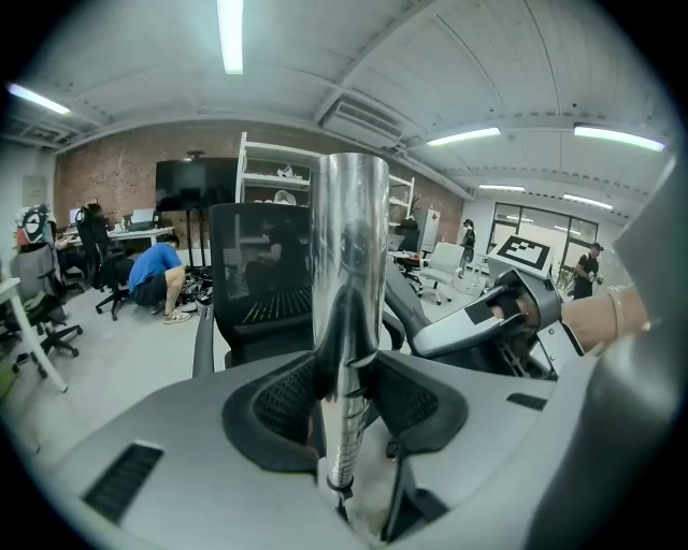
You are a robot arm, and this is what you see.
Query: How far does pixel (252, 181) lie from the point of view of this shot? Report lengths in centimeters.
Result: 214.1 centimeters
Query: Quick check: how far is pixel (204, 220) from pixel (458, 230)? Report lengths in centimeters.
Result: 807.8 centimeters
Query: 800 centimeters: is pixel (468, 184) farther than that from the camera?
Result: Nope
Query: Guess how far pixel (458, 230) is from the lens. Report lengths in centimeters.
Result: 589.5 centimeters
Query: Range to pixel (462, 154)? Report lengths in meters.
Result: 2.965 meters
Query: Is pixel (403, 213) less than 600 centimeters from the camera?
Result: Yep
